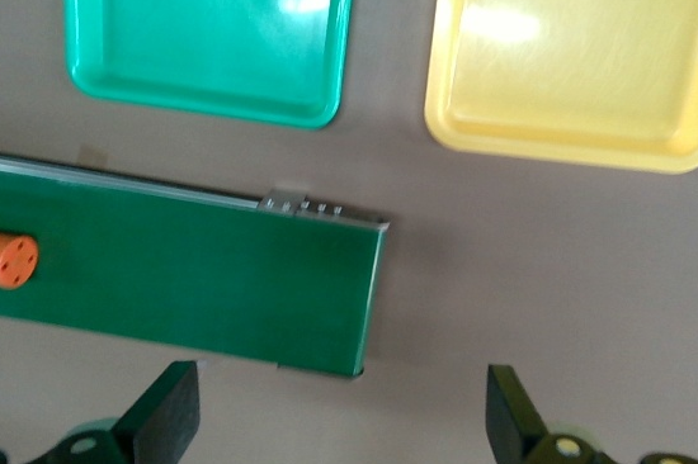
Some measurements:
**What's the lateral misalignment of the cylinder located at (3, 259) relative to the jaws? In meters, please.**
0.308 left

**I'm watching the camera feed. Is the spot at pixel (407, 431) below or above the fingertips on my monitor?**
below

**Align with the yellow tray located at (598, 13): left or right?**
right

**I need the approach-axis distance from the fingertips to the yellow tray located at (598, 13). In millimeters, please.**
291

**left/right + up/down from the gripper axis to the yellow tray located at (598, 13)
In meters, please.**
0.207 right; 0.192 up

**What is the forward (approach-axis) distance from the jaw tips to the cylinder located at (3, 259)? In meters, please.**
0.253

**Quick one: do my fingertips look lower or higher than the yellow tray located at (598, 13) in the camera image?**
lower

